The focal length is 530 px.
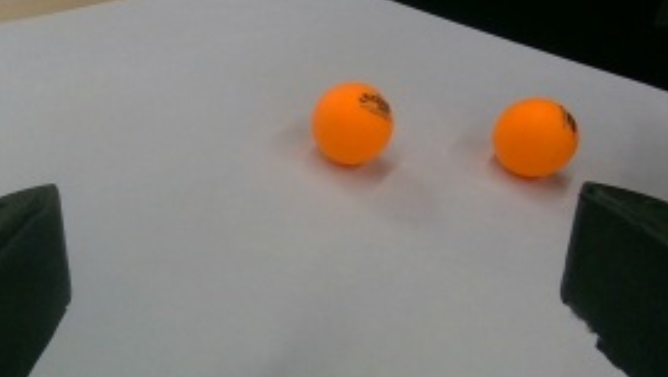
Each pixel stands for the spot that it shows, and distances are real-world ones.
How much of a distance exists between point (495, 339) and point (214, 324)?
0.102 m

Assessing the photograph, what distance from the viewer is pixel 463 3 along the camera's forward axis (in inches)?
35.07

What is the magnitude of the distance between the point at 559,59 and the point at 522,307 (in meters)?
0.297

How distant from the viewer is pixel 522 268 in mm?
238

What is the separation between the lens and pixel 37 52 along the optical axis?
0.307 m

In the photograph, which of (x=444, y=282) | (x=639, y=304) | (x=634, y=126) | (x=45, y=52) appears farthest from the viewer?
(x=634, y=126)

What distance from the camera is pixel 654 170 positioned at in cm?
33.0

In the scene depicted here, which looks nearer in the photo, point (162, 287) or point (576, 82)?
point (162, 287)

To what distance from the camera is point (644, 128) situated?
374 millimetres

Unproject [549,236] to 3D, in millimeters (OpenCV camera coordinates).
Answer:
(97, 22, 260)

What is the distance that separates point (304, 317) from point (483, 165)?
0.499 ft

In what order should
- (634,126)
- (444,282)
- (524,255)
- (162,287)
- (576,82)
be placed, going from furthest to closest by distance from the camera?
1. (576,82)
2. (634,126)
3. (524,255)
4. (444,282)
5. (162,287)

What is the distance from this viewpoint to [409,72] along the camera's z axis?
382mm

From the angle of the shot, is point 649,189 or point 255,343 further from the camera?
point 649,189

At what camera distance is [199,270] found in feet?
0.651

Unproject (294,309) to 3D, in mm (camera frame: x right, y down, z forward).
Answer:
(-15, 44, 193)

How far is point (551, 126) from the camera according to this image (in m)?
0.271

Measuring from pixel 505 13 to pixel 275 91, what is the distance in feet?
2.111

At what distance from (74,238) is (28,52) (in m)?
0.174

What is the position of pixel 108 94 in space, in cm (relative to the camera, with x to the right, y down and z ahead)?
(-12.7, -5.3, 28.5)

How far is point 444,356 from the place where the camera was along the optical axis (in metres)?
0.192

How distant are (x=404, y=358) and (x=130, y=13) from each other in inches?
12.72

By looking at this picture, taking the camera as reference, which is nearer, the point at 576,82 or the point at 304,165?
the point at 304,165
